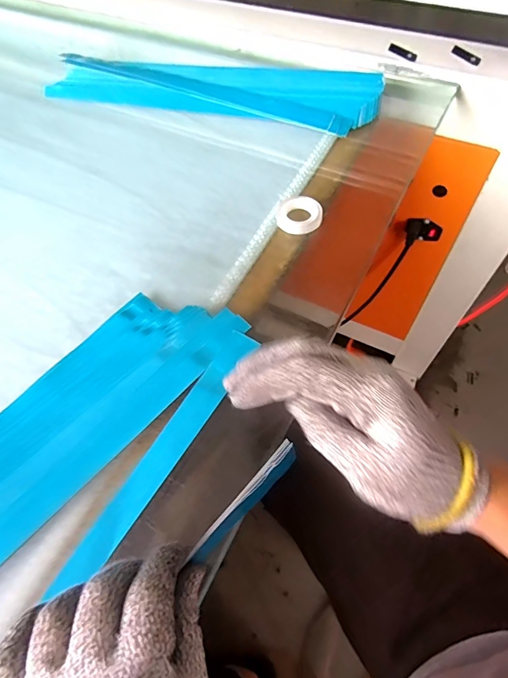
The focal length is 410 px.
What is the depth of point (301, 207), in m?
0.382
